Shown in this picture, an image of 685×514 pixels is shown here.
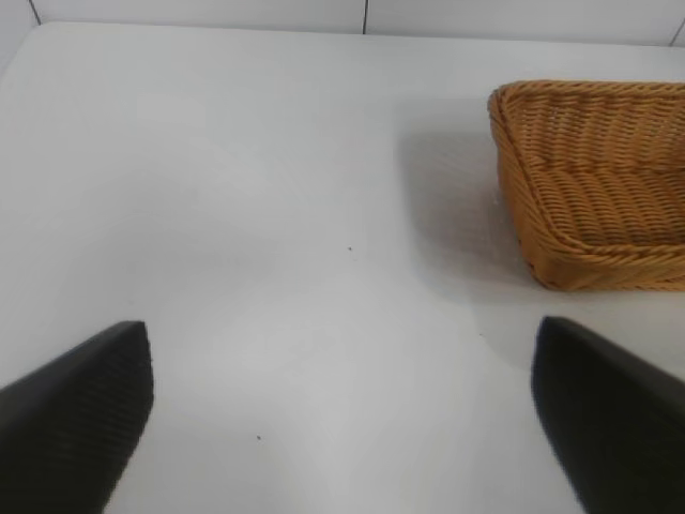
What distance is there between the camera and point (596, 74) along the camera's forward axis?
65.9 cm

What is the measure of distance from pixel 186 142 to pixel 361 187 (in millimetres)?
172

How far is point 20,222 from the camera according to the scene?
45.0 cm

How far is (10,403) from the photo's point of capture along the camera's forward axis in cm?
8.3

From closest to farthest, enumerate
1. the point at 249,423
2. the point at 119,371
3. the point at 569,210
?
1. the point at 119,371
2. the point at 249,423
3. the point at 569,210

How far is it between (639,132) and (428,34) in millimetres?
288

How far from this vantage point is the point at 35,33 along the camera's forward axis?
0.619 m

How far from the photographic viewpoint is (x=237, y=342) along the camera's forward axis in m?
0.393

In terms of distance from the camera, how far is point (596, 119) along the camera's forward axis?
0.513m

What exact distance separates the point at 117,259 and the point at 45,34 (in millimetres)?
346

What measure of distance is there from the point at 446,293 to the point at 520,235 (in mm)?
77

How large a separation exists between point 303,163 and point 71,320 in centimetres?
23.8

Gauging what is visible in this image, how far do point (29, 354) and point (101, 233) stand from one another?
0.365ft

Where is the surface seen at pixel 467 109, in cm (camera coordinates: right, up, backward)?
(12.6, 14.3, -59.5)

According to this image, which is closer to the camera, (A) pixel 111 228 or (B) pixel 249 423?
(B) pixel 249 423

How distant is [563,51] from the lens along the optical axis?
0.685 meters

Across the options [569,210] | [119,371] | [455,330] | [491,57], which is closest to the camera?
[119,371]

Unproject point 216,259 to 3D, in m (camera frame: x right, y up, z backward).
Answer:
(-0.106, -0.013, -0.440)

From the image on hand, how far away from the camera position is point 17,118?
0.528 metres

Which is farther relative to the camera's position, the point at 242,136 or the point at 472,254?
the point at 242,136

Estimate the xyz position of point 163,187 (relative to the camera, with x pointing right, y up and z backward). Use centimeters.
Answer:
(-16.3, 4.8, -48.7)

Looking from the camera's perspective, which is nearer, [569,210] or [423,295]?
[423,295]

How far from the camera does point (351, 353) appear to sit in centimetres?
39.4
